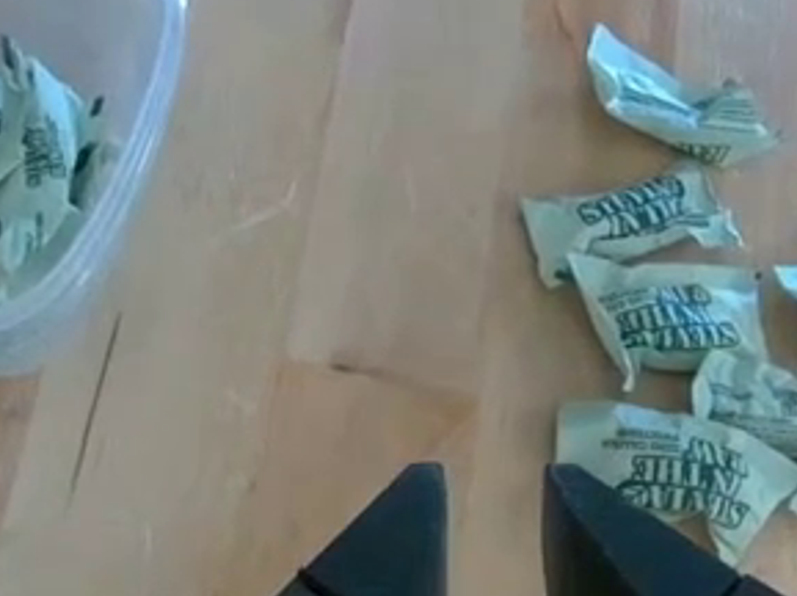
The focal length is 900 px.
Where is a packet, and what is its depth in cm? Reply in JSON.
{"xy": [688, 464], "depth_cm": 19.2}
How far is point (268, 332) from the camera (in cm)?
19.1
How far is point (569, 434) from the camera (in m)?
0.197
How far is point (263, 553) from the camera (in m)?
0.178
